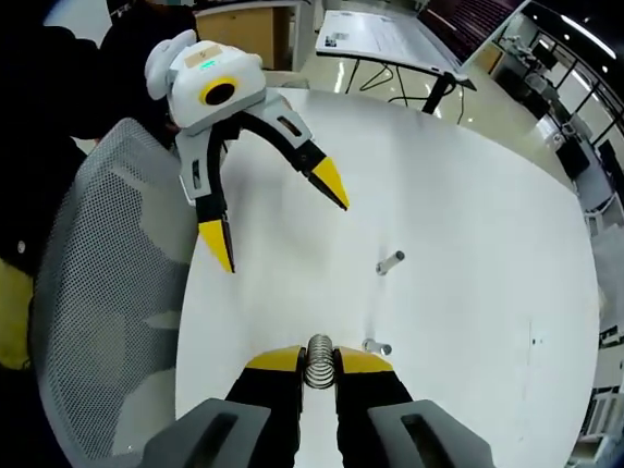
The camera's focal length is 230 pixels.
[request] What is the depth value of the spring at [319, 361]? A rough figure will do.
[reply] 4 in
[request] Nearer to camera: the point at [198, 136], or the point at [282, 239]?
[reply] The point at [198, 136]
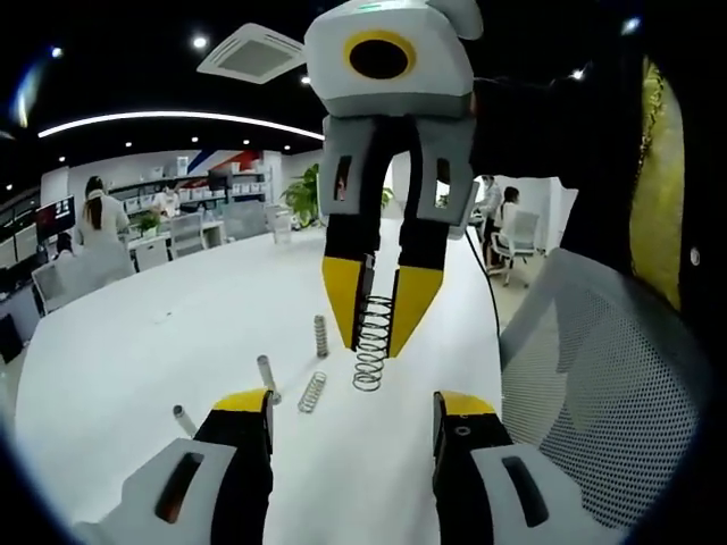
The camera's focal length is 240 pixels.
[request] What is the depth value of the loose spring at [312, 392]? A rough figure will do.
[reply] 9 in
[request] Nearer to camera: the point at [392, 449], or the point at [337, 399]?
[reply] The point at [392, 449]
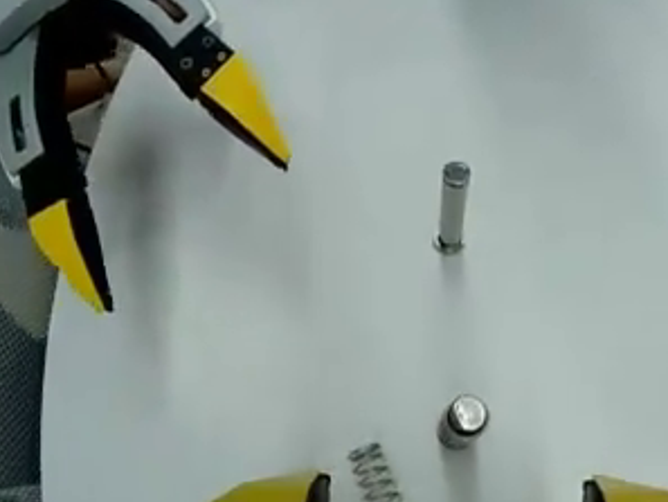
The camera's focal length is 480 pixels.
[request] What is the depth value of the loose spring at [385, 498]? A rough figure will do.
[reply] 7 in
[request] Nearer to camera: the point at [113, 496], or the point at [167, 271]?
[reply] The point at [113, 496]
